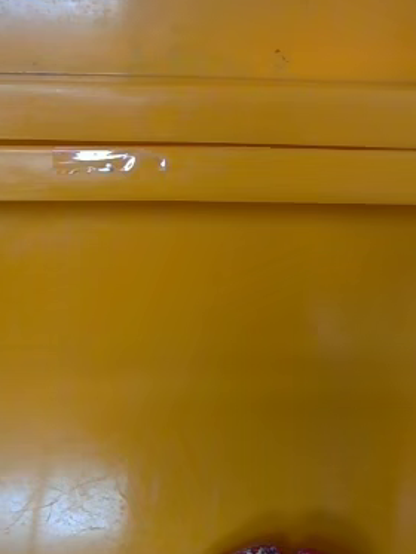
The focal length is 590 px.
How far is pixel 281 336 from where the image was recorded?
25.0 cm

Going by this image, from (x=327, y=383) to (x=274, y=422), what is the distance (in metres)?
0.03

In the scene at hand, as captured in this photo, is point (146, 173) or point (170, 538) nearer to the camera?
point (146, 173)

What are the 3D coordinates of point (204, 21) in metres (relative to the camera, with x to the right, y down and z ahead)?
(-0.001, -0.091, 0.215)

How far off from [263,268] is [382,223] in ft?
0.17

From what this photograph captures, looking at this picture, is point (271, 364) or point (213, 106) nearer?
point (213, 106)

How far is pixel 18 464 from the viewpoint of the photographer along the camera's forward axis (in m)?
0.26

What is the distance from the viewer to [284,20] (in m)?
0.22

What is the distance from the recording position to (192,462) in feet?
0.86

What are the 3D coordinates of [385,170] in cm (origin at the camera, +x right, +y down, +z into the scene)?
(5.0, -3.0, 16.9)

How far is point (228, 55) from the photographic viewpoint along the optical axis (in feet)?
0.72

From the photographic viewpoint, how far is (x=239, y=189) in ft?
0.55

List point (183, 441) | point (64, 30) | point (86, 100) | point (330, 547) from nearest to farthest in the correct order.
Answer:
1. point (86, 100)
2. point (64, 30)
3. point (183, 441)
4. point (330, 547)

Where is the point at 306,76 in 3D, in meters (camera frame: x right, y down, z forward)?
(0.036, -0.074, 0.223)

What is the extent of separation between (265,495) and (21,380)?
0.12 meters

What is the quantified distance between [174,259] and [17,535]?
0.509 ft

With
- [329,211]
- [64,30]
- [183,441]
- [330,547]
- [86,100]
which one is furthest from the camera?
[330,547]

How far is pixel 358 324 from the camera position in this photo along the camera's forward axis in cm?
25.1

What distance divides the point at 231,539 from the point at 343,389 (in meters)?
0.09

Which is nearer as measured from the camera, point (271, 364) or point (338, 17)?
point (338, 17)

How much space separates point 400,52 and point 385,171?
0.08 meters

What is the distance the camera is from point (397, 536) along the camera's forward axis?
0.28m

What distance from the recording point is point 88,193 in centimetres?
16.4
